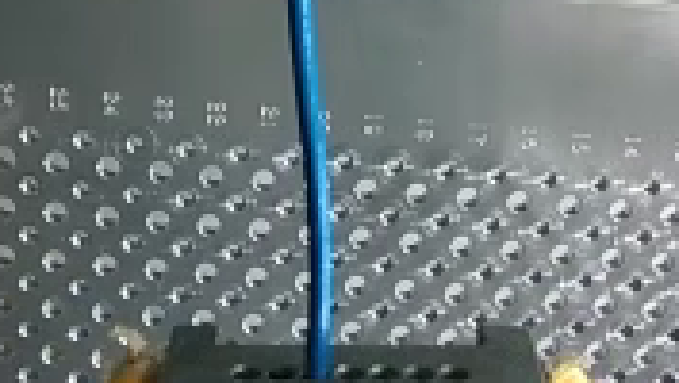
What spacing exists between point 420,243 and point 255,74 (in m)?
0.093

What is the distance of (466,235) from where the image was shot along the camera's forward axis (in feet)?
1.488

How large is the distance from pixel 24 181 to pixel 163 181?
5.4 cm

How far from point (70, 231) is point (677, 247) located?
23.8cm

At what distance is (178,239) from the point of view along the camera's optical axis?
17.83 inches

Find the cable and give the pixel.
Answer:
(308,47)

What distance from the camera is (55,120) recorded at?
439 millimetres

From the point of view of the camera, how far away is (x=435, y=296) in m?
0.460

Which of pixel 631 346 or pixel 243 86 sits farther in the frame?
pixel 631 346

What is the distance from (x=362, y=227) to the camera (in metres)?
0.454

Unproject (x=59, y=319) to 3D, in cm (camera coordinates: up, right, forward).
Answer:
(-5.2, -11.2, 46.0)

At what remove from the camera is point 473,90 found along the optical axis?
17.25 inches

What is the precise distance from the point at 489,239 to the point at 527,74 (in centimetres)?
6.6

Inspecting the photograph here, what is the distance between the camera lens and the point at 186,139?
442mm

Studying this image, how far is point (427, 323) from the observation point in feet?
1.522

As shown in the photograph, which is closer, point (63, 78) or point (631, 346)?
point (63, 78)

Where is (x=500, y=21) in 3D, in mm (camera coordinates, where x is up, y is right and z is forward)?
(63, 60, 431)
